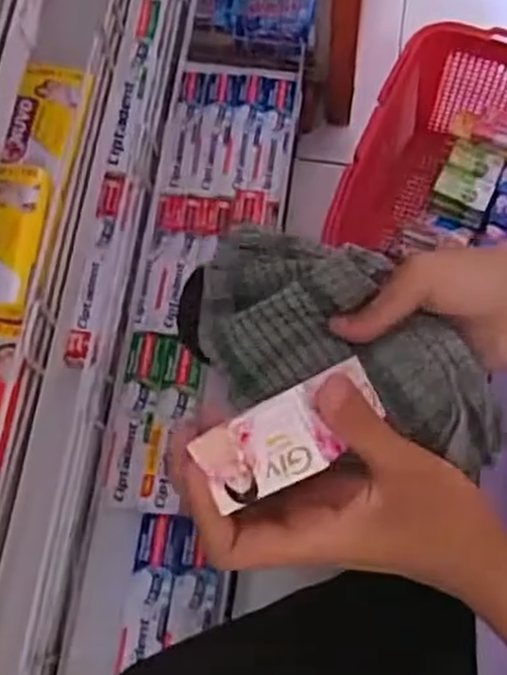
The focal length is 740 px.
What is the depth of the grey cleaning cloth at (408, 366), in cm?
39.4
